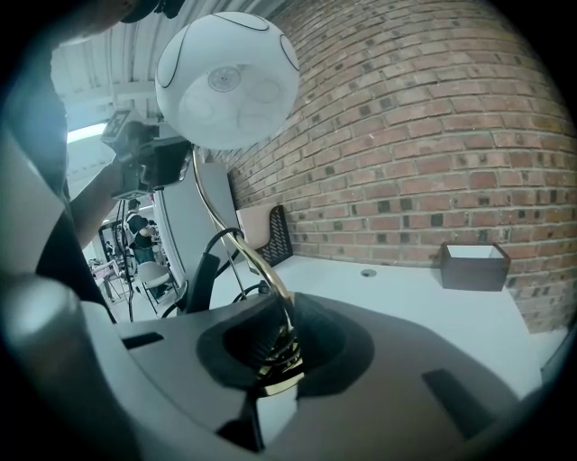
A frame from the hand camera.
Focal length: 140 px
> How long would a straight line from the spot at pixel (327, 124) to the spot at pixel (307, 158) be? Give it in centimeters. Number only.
16.4
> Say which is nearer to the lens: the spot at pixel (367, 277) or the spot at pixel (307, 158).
spot at pixel (367, 277)
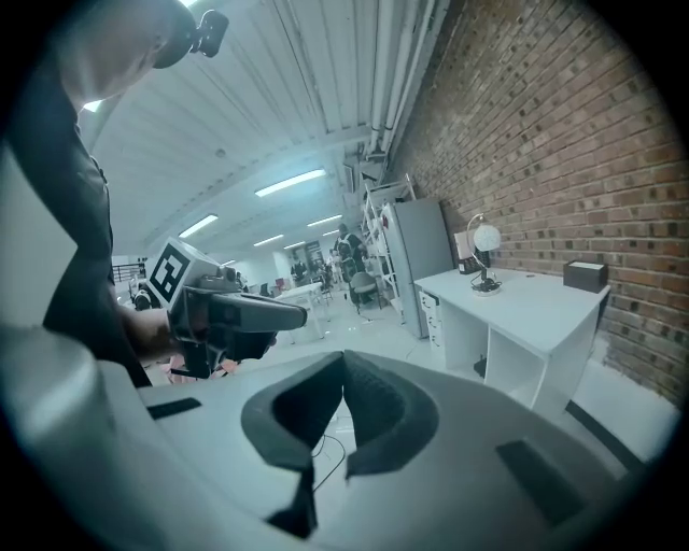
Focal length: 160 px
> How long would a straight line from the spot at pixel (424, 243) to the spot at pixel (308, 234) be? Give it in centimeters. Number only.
285.8
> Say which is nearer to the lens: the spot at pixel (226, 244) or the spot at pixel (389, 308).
spot at pixel (389, 308)
